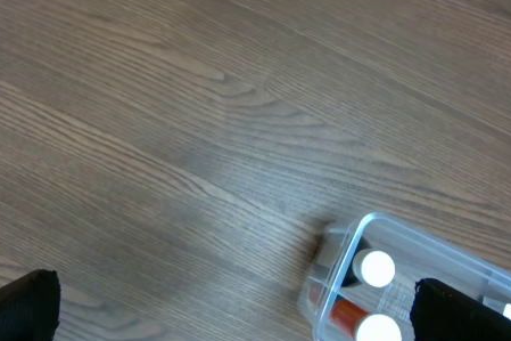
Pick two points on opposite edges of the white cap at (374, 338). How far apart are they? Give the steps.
True size ≈ 3.5 cm
Opposite edges: (355, 338), (401, 338)
Size in pixels = 401 - 355 = 46 px
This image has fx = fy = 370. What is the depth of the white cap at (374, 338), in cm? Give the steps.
Depth = focal length × true size / size in pixels = 370 × 3.5 / 46 = 28.2 cm
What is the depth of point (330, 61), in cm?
45.4
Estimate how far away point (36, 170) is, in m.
0.395
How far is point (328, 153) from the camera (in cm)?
43.8
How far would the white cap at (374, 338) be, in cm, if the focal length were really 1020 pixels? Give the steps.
Depth = focal length × true size / size in pixels = 1020 × 3.5 / 46 = 77.6 cm
